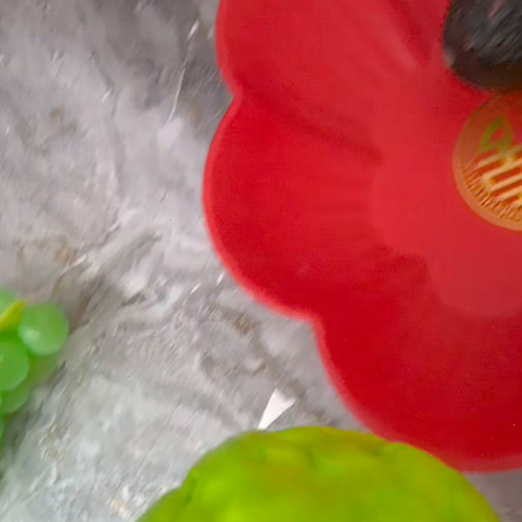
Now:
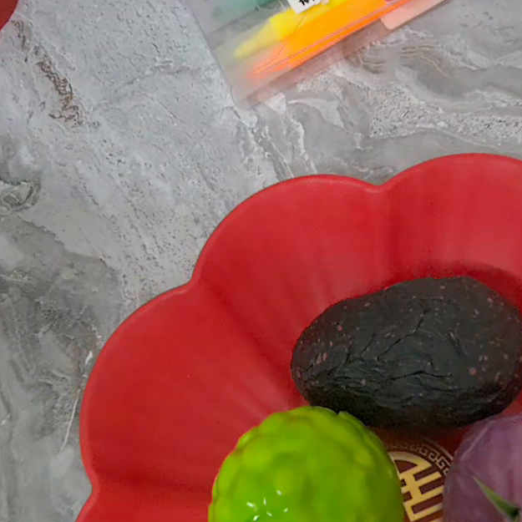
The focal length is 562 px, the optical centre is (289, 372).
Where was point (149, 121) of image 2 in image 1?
out of view
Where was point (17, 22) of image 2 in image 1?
out of view
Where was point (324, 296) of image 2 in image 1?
out of view
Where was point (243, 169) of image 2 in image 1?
out of view
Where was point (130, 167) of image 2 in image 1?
out of view
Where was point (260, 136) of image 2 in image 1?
out of view
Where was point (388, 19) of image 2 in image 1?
out of view
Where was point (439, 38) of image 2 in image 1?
out of view
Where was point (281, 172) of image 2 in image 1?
out of view
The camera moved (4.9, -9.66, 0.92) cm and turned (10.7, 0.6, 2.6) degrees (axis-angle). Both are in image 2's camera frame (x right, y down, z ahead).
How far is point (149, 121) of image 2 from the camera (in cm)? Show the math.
Match in image 1: out of view, so can't triangulate
Estimated depth ≈ 34.9 cm
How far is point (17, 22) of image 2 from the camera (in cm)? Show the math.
Match in image 1: out of view, so can't triangulate
Estimated depth ≈ 41.1 cm
